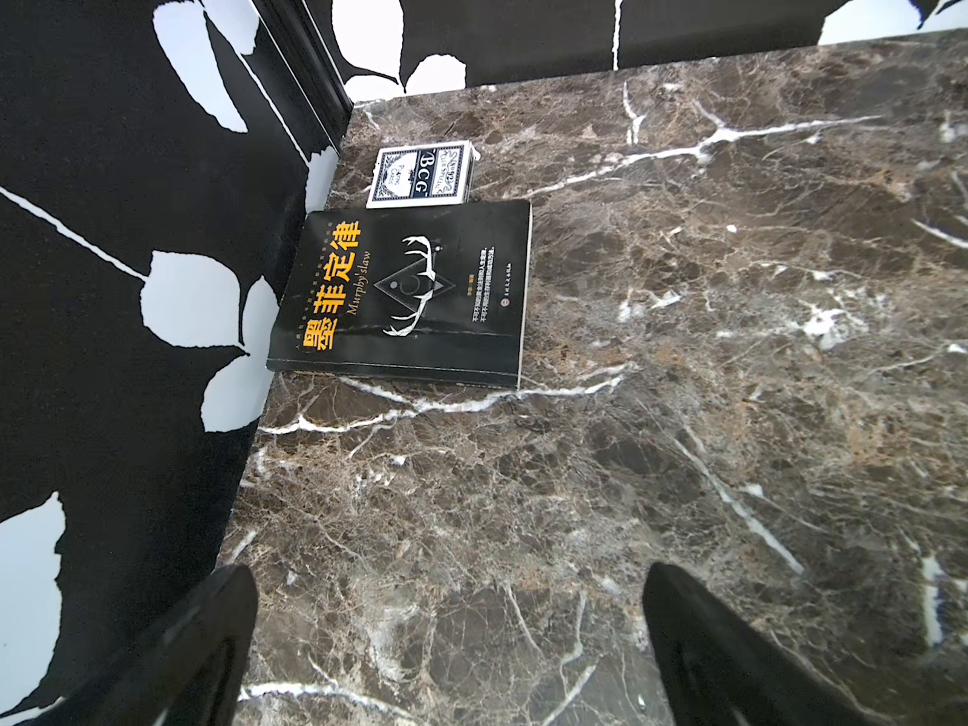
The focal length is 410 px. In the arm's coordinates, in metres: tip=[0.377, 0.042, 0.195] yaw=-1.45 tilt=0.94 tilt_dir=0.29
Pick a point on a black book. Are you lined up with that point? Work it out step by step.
Black book: at (405, 295)
Spot straight below the gripper: (513, 568)
Error right in the image: about -0.071 m
Error up in the image: about 0.185 m
Image right, in the arm's axes = (cos(yaw), sin(yaw)) = (cos(-1.45), sin(-1.45)) = (0.121, -0.993)
Image up, in the arm's axes = (-sin(yaw), cos(yaw)) = (0.993, 0.121)
Move = error right * image right + error up * image up = -0.071 * (0.121, -0.993) + 0.185 * (0.993, 0.121) = (0.175, 0.093) m
Target = tip + move = (0.377, 0.042) + (0.175, 0.093) = (0.552, 0.135) m
Length of the move = sqrt(0.175^2 + 0.093^2) = 0.198 m
Lined up (within 0.02 m)? 0.198 >= 0.02, so no
